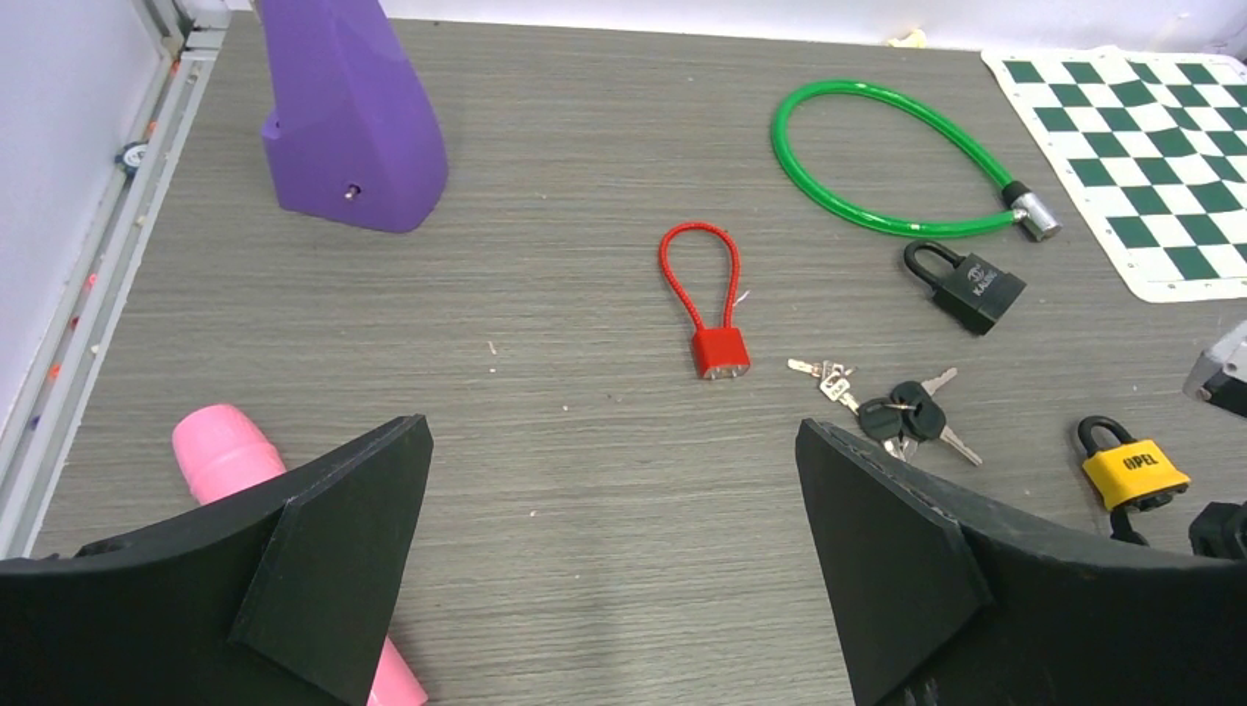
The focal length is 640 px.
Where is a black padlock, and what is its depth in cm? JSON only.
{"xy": [971, 287], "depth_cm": 48.0}
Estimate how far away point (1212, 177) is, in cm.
61.7
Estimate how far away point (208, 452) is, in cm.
33.9
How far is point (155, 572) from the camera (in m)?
0.06
